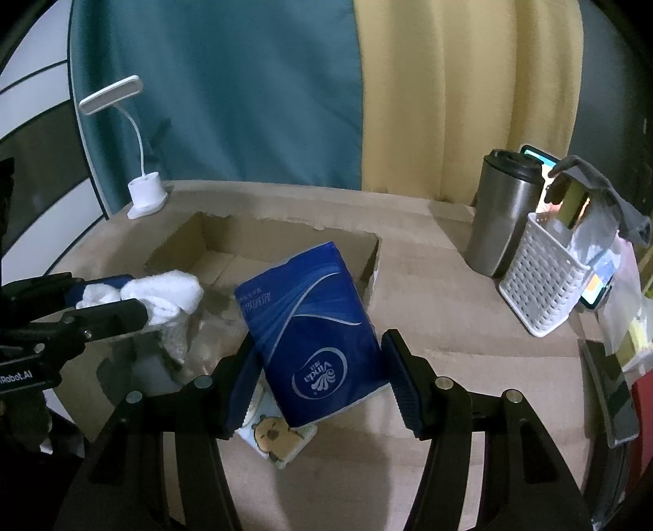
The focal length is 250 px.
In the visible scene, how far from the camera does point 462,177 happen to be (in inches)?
17.01

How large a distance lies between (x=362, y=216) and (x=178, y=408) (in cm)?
41.4

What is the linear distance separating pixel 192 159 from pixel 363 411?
2.158 feet

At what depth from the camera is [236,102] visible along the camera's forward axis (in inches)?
16.37

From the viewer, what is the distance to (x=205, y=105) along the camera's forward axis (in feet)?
1.392

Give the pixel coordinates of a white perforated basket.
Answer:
(543, 281)

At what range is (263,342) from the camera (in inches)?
4.04

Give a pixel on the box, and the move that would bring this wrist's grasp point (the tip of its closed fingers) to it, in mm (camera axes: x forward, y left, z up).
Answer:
(261, 253), offset (203, 86, 54)

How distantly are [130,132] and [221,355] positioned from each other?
696 millimetres

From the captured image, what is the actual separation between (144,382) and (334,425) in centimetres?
17.3

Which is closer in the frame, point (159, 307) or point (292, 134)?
point (159, 307)

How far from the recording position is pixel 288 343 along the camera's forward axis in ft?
0.334

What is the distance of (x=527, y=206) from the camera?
0.218m

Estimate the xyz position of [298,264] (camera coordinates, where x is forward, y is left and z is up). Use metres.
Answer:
(0.114, 0.012, 0.001)

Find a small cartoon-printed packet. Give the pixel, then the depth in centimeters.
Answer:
(277, 440), 15.4 centimeters

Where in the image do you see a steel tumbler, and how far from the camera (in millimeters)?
(502, 216), 245 millimeters

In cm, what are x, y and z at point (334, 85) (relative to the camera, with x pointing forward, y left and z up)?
(36.4, -1.8, 32.5)

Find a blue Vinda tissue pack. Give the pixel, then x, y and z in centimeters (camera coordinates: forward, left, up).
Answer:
[314, 334], at (10.3, 0.4, -2.9)

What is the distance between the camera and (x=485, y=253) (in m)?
0.289

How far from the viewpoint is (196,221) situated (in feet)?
1.069

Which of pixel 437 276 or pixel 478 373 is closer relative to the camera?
pixel 478 373

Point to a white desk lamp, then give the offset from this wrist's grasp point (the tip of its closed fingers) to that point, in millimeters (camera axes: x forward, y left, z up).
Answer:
(143, 191), offset (337, 434, 216)

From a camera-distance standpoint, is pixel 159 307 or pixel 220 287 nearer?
pixel 159 307
